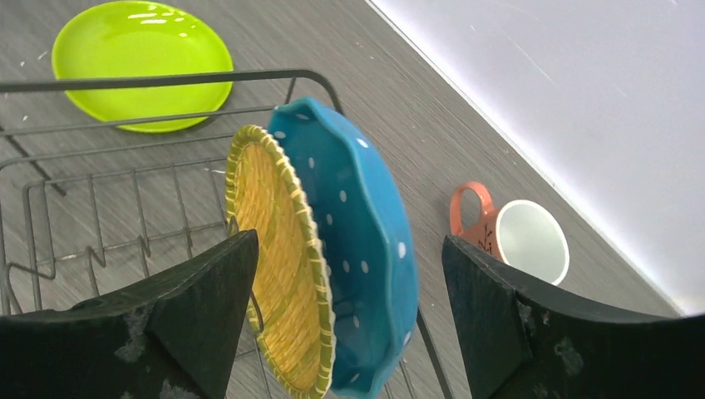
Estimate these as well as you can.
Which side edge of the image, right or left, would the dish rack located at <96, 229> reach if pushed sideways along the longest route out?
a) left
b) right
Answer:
b
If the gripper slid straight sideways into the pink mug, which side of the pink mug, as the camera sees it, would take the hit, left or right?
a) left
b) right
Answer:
a
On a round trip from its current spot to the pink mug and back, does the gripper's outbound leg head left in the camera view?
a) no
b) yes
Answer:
a
